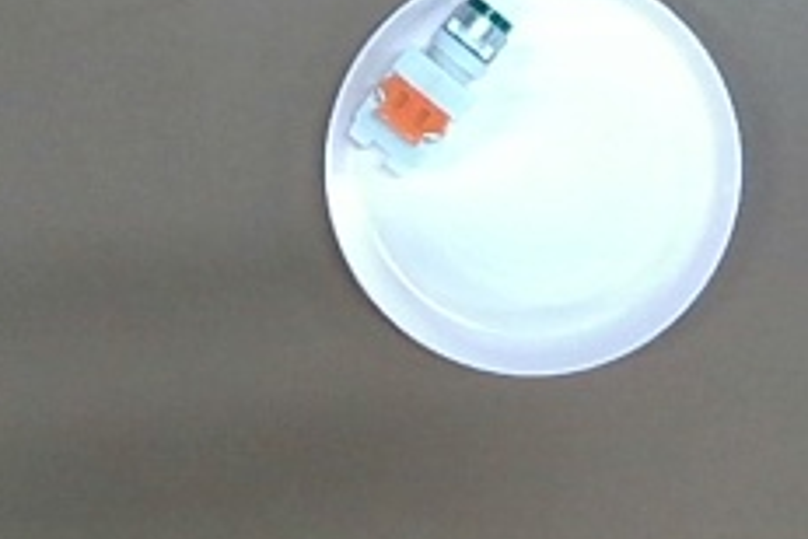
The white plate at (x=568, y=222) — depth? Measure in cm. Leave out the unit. 61.6
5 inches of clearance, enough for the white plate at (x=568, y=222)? no
